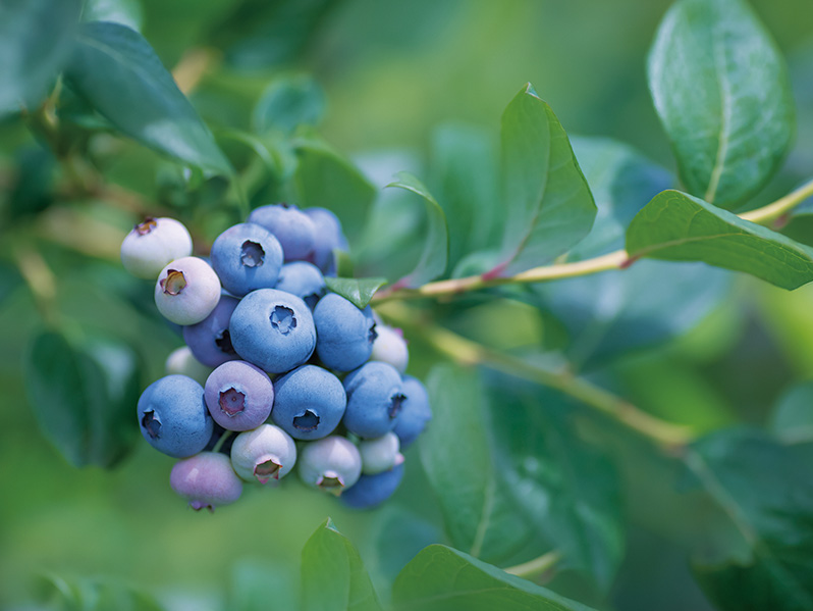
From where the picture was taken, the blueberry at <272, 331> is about 0.171 m away.
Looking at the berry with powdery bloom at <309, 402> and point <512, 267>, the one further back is point <512, 267>.
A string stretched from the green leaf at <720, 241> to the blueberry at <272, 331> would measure 0.079 m.
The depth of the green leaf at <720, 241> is 0.182 m.
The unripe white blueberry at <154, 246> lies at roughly 0.178 m from the camera.
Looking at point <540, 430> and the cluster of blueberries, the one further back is point <540, 430>.
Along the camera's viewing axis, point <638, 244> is 0.196 m out.
